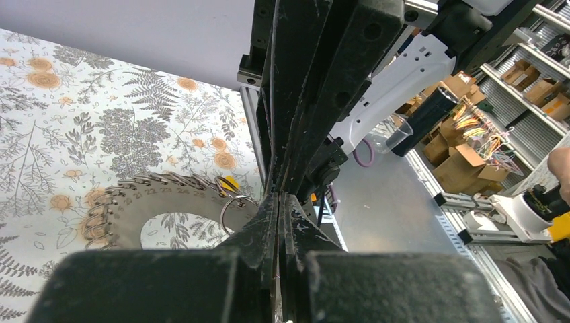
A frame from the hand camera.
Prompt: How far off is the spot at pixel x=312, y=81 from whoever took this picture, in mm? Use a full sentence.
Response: The spot at pixel x=312, y=81 lies at roughly 137 mm from the camera.

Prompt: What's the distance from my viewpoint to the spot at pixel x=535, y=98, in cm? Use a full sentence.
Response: In this image, the depth of the spot at pixel x=535, y=98 is roughly 314.8 cm.

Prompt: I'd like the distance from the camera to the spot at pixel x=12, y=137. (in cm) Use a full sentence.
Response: From where the picture was taken, the spot at pixel x=12, y=137 is about 36.4 cm away.

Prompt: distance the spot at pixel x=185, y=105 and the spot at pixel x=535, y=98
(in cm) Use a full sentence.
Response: Between the spot at pixel x=185, y=105 and the spot at pixel x=535, y=98, the distance is 396.4 cm.

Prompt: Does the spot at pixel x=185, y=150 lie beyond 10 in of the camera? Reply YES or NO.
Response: YES

